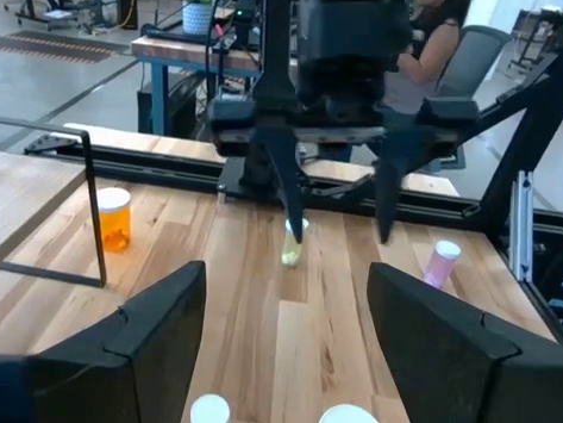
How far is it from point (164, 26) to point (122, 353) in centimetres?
186.8

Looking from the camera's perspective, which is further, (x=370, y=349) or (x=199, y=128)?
(x=199, y=128)

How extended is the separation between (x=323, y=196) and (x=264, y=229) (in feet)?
0.374

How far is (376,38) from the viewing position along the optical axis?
0.840ft

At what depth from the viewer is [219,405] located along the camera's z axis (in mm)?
258

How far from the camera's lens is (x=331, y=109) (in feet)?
0.887

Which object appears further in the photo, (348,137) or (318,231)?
(318,231)

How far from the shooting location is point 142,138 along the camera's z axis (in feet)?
2.341

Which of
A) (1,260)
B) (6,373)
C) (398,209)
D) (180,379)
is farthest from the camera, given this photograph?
(398,209)

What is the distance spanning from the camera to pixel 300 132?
28.4cm

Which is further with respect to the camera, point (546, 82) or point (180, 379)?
point (546, 82)

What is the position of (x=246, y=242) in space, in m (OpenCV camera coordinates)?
(-0.046, 0.041, 0.509)

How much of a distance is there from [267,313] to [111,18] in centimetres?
587.5

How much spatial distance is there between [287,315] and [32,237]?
1.059ft

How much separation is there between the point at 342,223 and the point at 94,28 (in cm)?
562.2

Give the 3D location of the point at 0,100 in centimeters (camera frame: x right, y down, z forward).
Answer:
(-211.2, -83.3, 276.2)

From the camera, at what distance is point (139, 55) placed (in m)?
1.449

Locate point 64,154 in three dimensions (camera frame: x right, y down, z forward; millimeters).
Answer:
(-354, -93, 608)

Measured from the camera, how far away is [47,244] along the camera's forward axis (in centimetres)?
44.7

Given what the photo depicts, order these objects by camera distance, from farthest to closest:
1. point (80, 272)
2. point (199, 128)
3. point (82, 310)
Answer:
point (199, 128), point (80, 272), point (82, 310)

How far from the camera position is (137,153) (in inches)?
24.81

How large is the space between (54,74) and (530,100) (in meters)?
3.919

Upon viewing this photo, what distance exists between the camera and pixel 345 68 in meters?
0.265
